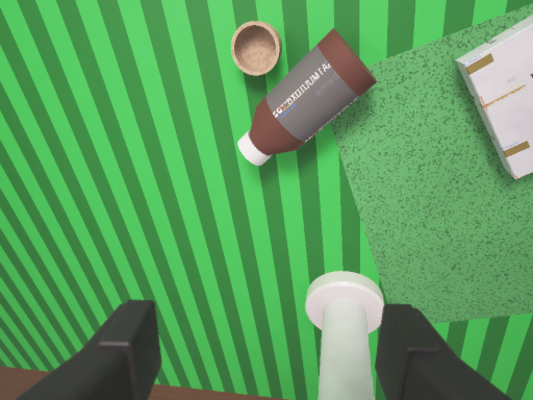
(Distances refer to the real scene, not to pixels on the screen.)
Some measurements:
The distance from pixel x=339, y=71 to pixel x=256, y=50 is 8.3 centimetres.
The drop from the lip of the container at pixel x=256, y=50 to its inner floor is 1.5 centimetres.
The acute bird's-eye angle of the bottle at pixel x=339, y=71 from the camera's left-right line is 45°.
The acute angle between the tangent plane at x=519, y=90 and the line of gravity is 90°.
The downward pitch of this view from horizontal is 58°.
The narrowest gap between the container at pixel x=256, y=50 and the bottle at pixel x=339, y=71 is 1.2 centimetres.
